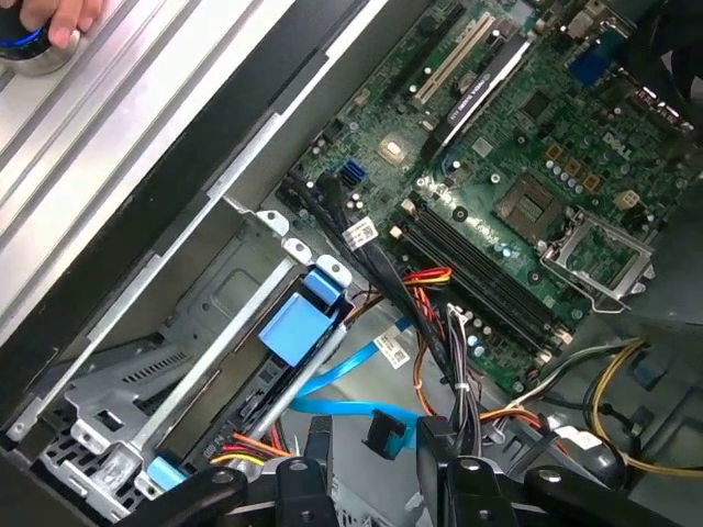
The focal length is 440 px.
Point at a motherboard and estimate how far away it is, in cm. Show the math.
Position in the image: (506, 158)
Opposite edges: (406, 36), (639, 292)
Size in the image = √((639 − 406)² + (292 − 36)²) = 346 px
Physical size ≈ 25.6 cm
Depth = focal length × physical size ÷ size in the image = 440 × 25.6 ÷ 346 = 32.6 cm
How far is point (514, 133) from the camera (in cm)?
33.5
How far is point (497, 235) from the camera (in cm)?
33.4
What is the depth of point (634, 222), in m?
0.33
